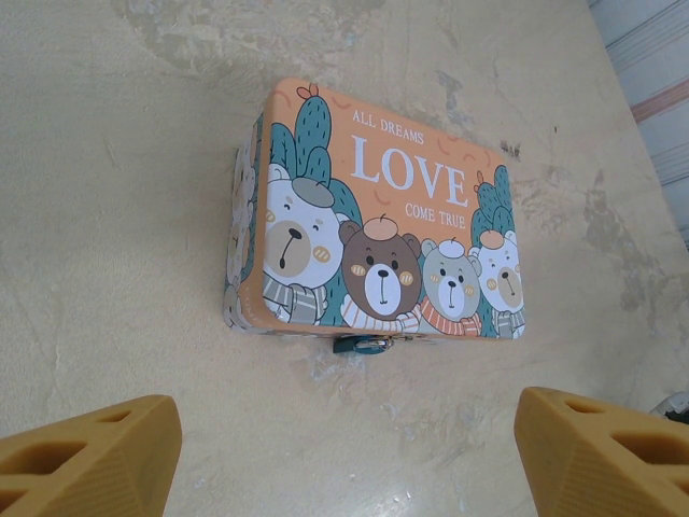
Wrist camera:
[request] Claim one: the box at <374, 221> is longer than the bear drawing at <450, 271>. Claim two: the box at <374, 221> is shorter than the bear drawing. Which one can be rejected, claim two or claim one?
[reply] Claim two
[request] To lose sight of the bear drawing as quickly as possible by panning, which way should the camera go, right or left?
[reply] Left
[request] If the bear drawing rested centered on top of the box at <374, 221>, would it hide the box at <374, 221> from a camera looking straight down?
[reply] No
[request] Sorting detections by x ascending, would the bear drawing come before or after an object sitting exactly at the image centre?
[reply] After
